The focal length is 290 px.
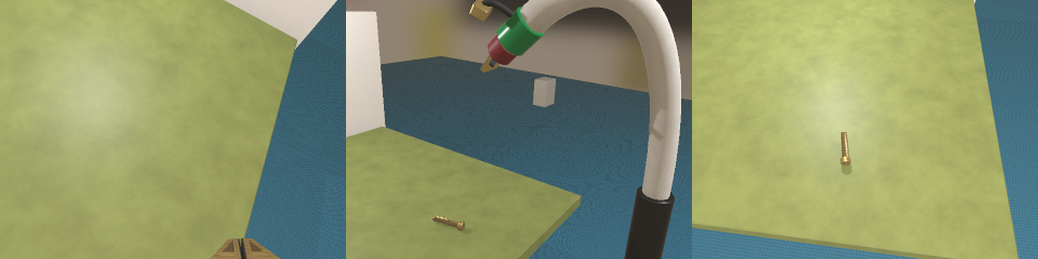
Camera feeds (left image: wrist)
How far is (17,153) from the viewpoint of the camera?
41.4 cm

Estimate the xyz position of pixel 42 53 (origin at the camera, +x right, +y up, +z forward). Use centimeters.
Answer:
(-20.0, 11.8, 48.4)

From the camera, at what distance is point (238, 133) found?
0.495 meters

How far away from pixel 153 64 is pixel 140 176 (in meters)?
0.203

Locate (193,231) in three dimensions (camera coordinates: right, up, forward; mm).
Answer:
(31, -143, 412)

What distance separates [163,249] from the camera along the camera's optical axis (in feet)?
1.299

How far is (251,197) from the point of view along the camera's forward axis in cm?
45.0

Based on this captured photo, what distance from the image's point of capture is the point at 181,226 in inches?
16.24

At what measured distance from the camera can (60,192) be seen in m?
0.403

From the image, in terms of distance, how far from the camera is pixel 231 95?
0.526 metres

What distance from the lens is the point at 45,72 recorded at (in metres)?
0.471

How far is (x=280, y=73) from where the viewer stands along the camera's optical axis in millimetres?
575

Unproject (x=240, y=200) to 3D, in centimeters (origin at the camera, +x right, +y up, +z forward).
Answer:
(10.6, -10.9, 44.5)
